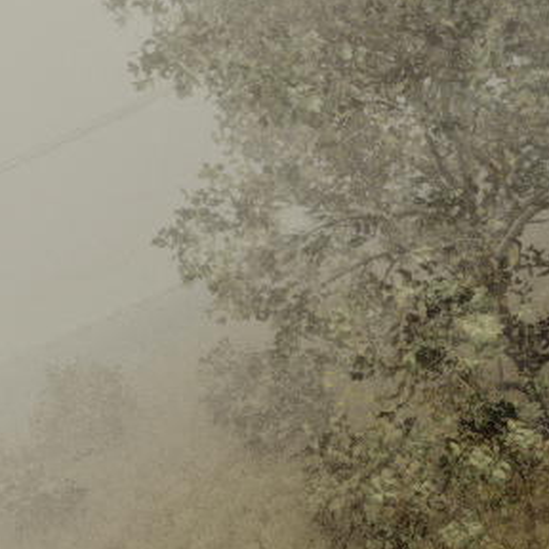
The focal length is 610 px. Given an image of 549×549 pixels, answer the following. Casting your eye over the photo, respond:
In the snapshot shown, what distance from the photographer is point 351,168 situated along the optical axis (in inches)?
486

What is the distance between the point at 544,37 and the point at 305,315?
688 centimetres

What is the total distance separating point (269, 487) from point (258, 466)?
1698mm

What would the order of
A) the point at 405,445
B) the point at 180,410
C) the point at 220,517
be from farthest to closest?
the point at 180,410
the point at 220,517
the point at 405,445

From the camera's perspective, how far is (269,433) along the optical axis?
1753 centimetres

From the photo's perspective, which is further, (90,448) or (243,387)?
(90,448)

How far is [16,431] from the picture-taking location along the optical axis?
30.9 m

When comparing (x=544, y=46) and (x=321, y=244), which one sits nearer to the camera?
(x=544, y=46)

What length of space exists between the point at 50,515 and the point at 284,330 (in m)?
13.1

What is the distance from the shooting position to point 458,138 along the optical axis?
1166cm

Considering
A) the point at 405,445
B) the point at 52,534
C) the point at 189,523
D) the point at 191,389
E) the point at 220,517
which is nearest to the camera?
the point at 405,445

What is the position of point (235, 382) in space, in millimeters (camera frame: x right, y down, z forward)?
(-1026, 3348, 20987)

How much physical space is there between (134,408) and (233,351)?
6.95 metres

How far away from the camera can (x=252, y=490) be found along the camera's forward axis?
17475 millimetres

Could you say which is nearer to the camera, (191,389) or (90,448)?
(90,448)

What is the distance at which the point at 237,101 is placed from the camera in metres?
10.8

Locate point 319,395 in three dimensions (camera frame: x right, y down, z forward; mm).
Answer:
(1492, 3459, 18593)

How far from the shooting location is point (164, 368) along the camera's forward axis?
99.9ft

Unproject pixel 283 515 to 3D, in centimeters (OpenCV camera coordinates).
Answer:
(42, 601, 1662)
